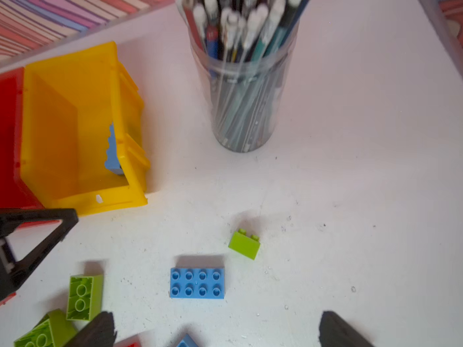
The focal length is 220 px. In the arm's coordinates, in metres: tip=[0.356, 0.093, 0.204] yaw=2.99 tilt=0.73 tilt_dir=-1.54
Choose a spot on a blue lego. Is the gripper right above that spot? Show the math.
Blue lego: pixel (192, 282)
Where the gripper would land: (236, 280)
Gap right in the picture: about -0.050 m
Gap up in the picture: about -0.001 m
Picture right, in the arm's axes = (cos(yaw), sin(yaw)) = (cos(2.99), sin(2.99)) = (-0.989, 0.151)
Picture up, in the arm's axes = (-sin(yaw), cos(yaw)) = (-0.151, -0.989)
Move = gap right * picture right + gap up * picture up = -0.050 * (-0.989, 0.151) + (-0.001) * (-0.151, -0.989) = (0.050, -0.007) m
New position = tip + move = (0.356, 0.093) + (0.050, -0.007) = (0.406, 0.086) m
Length of the move = sqrt(0.050^2 + (-0.007)^2) = 0.050 m
Lined up (within 0.02 m)? 0.050 >= 0.02, so no
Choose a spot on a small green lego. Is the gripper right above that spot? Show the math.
Small green lego: pixel (245, 245)
Where the gripper would land: (236, 280)
Gap right in the picture: about 0.013 m
Gap up in the picture: about 0.037 m
Picture right, in the arm's axes = (cos(yaw), sin(yaw)) = (cos(2.99), sin(2.99)) = (-0.989, 0.151)
Picture up, in the arm's axes = (-sin(yaw), cos(yaw)) = (-0.151, -0.989)
Move = gap right * picture right + gap up * picture up = 0.013 * (-0.989, 0.151) + 0.037 * (-0.151, -0.989) = (-0.018, -0.035) m
New position = tip + move = (0.356, 0.093) + (-0.018, -0.035) = (0.338, 0.058) m
Length of the move = sqrt((-0.018)^2 + (-0.035)^2) = 0.039 m
Lined up (within 0.02 m)? 0.039 >= 0.02, so no
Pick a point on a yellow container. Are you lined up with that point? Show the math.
Yellow container: pixel (80, 88)
Where the gripper would land: (236, 280)
Gap right in the picture: about -0.202 m
Gap up in the picture: about 0.238 m
Picture right, in the arm's axes = (cos(yaw), sin(yaw)) = (cos(2.99), sin(2.99)) = (-0.989, 0.151)
Picture up, in the arm's axes = (-sin(yaw), cos(yaw)) = (-0.151, -0.989)
Move = gap right * picture right + gap up * picture up = -0.202 * (-0.989, 0.151) + 0.238 * (-0.151, -0.989) = (0.164, -0.266) m
New position = tip + move = (0.356, 0.093) + (0.164, -0.266) = (0.520, -0.173) m
Length of the move = sqrt(0.164^2 + (-0.266)^2) = 0.312 m
Lined up (within 0.02 m)? 0.312 >= 0.02, so no
